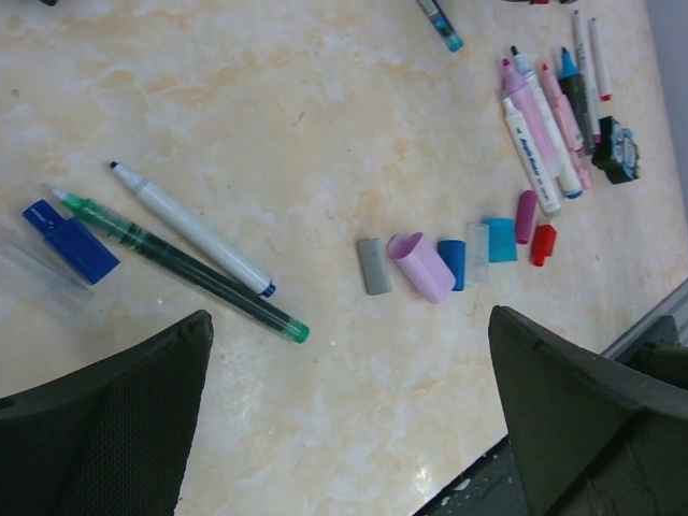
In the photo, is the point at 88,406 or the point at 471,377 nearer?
the point at 88,406

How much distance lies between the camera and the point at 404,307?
0.904 ft

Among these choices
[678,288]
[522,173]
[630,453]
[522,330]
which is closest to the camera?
[630,453]

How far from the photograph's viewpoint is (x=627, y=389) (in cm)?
8.1

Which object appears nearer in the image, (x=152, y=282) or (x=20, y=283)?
(x=20, y=283)

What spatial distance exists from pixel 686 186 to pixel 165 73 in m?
0.720

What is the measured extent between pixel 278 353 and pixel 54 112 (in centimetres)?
13.5

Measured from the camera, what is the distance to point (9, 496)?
6.2 cm

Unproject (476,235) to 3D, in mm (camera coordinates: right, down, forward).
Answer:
(90, -15, 312)

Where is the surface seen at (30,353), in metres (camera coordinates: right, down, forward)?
(-0.110, 0.033, 0.163)

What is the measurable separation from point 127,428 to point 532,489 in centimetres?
9.4

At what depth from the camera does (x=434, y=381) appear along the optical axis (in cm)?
28.6

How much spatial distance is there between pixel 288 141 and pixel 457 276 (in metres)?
0.130

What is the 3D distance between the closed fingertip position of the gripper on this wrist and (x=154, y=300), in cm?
9.0

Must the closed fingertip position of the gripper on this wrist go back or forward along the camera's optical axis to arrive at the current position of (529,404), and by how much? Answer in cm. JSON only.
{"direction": "back", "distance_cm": 3.6}

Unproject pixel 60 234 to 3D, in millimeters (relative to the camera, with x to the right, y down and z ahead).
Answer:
(-98, -8, 162)

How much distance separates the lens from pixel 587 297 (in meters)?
0.417

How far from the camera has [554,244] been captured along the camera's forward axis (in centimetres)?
38.9

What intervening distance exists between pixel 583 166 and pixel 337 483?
1.138ft

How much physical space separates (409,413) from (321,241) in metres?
0.114

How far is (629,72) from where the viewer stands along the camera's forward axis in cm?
53.2

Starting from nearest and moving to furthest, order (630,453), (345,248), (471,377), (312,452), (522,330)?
(630,453) < (522,330) < (312,452) < (345,248) < (471,377)

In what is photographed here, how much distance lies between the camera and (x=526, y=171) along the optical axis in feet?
1.221

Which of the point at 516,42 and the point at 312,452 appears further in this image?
the point at 516,42

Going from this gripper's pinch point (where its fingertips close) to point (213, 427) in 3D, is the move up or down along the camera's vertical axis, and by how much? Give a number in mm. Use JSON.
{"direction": "down", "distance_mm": 53}

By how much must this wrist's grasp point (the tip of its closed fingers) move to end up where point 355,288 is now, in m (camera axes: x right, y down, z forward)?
(0.003, -0.003, 0.105)

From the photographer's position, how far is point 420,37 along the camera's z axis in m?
0.307
